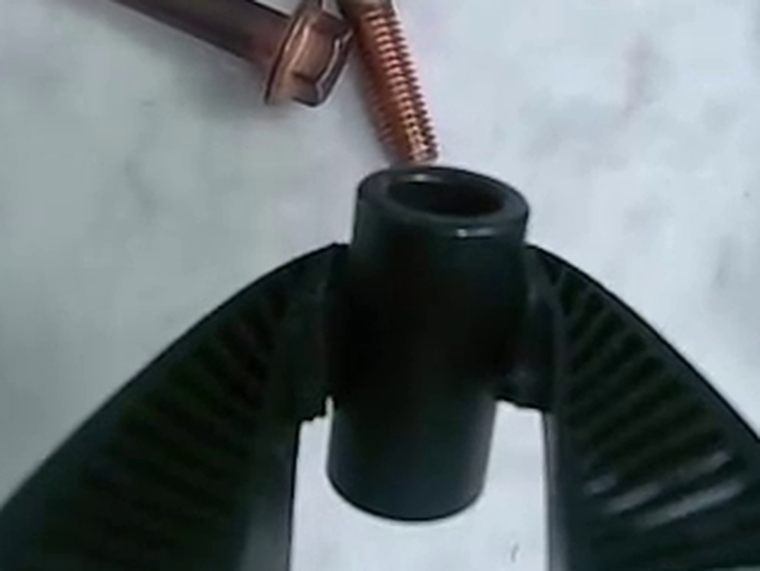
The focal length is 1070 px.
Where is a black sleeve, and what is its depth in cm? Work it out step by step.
Position in the image: (424, 404)
Endpoints: (410, 522), (450, 168)
Span in pixels = √((450 - 410)² + (522 - 168)²) = 356 px
Physical span ≈ 4.2 cm
Depth = focal length × physical span / span in pixels = 1070 × 4.2 / 356 = 12.6 cm
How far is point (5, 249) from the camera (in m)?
0.167
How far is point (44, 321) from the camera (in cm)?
16.5
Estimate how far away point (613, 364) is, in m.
0.110
